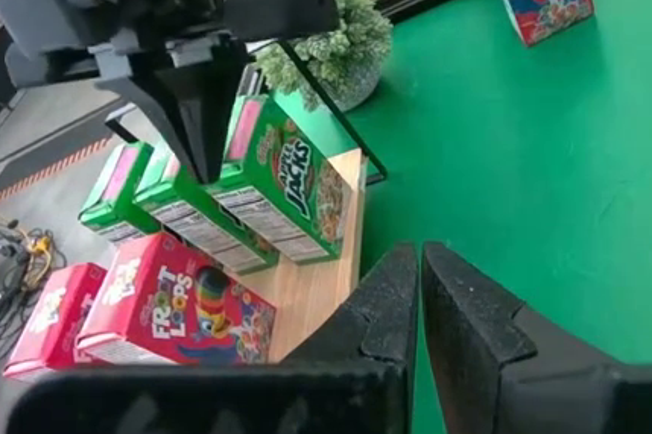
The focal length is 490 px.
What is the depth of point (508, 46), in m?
0.509
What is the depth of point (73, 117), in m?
3.715
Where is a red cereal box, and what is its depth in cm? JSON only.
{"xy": [43, 354], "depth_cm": 29.4}
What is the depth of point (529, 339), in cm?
6.4
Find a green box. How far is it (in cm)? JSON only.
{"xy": [172, 199], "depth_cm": 35.1}
